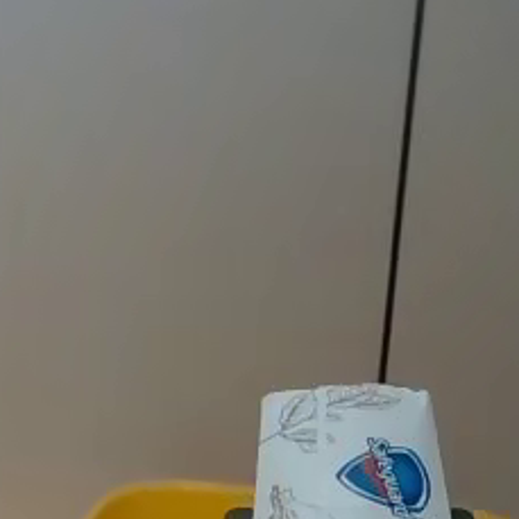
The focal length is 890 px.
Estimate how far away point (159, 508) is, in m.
0.431
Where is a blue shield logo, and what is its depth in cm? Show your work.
Position in the image: (388, 479)
Endpoints: (357, 457), (428, 496)
Size in pixels = √((428 - 357)² + (496 - 457)²) = 81 px
True size ≈ 1.4 cm
Depth = focal length × true size / size in pixels = 890 × 1.4 / 81 = 15.4 cm
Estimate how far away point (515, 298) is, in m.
0.446
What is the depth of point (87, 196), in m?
0.419
